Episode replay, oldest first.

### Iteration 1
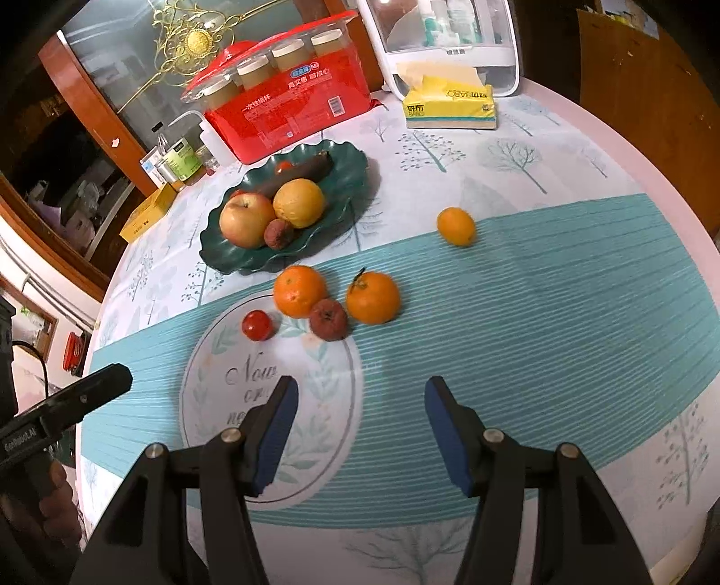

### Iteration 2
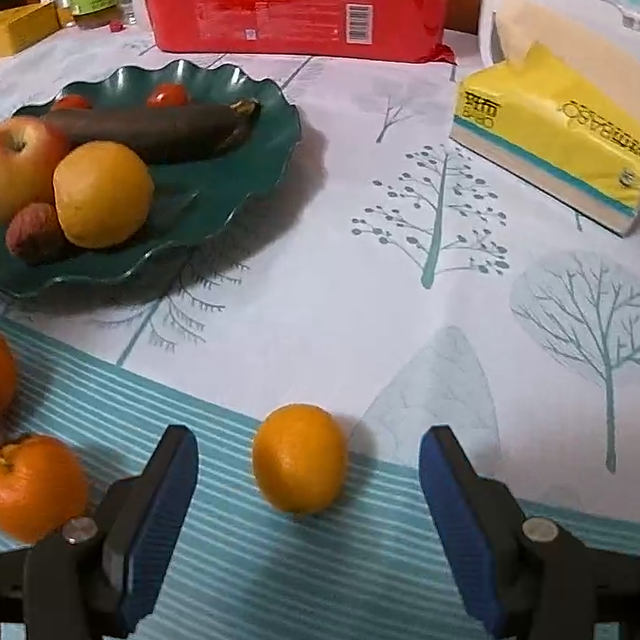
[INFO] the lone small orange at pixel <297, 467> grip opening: 3.1 cm.

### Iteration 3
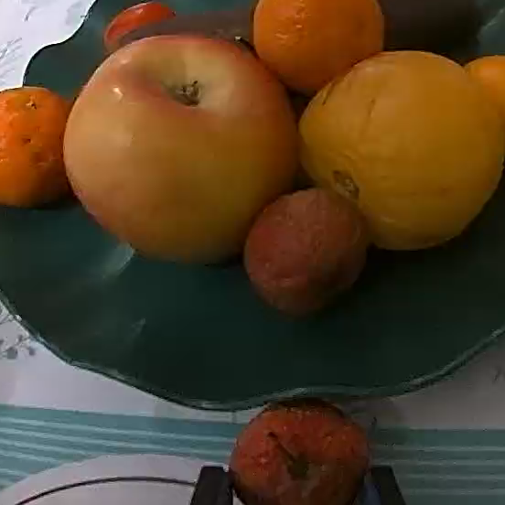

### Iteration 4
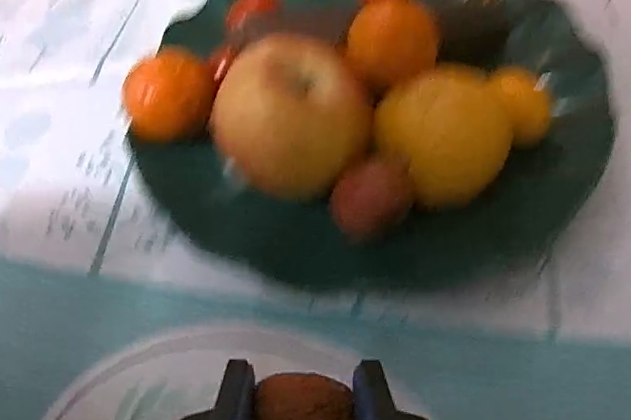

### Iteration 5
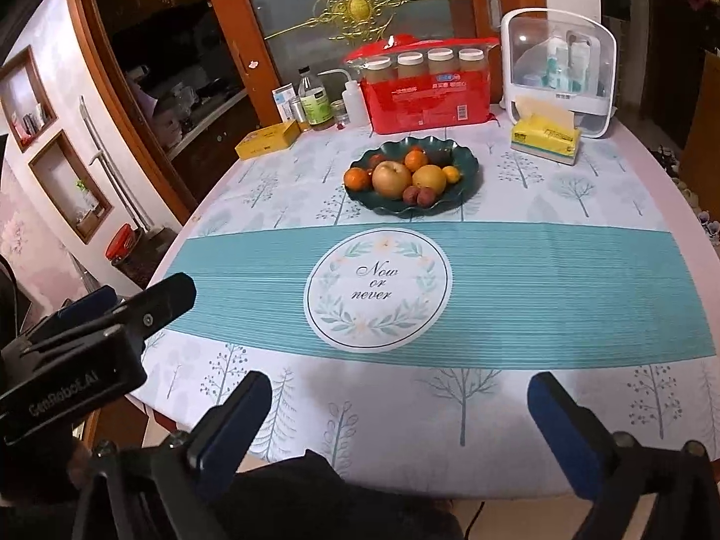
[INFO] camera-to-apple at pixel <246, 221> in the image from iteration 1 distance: 25.5 cm.
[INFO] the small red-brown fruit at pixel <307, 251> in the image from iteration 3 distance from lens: 13.0 cm.
